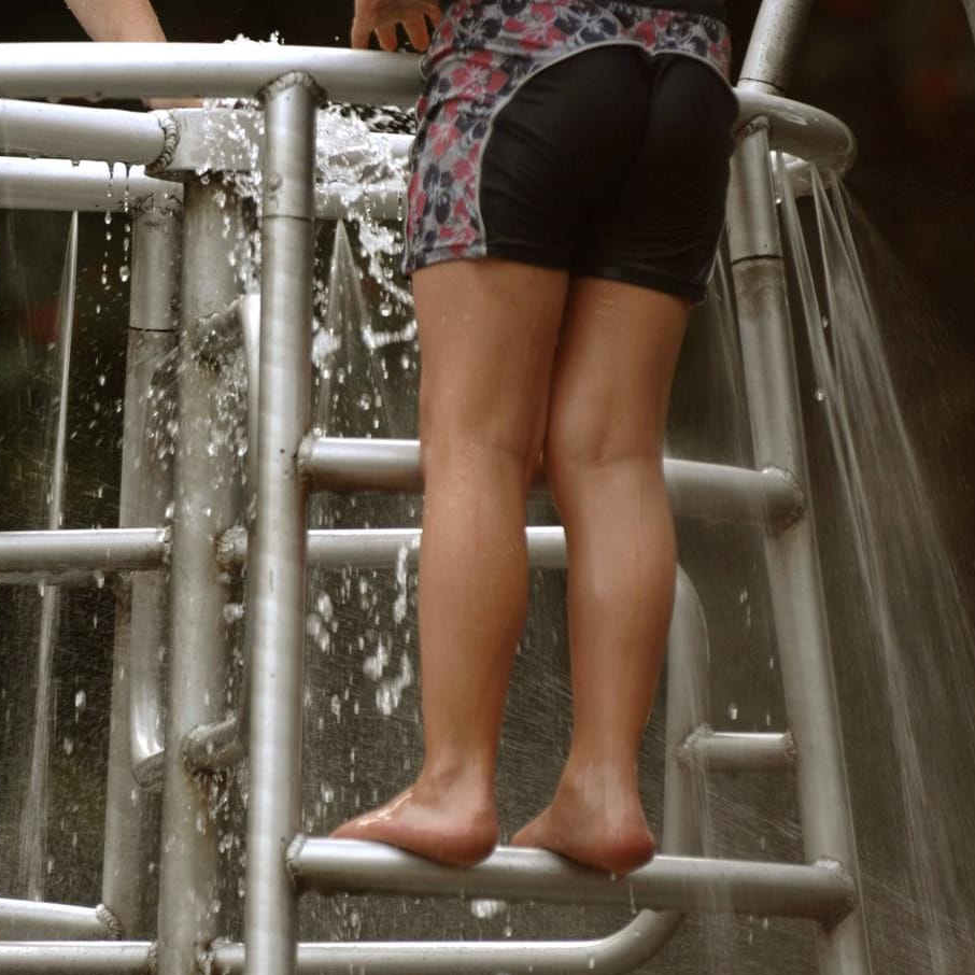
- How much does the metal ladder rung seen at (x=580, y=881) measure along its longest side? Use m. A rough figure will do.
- 0.5m
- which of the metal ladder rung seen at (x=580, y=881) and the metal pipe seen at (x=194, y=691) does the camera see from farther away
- the metal pipe
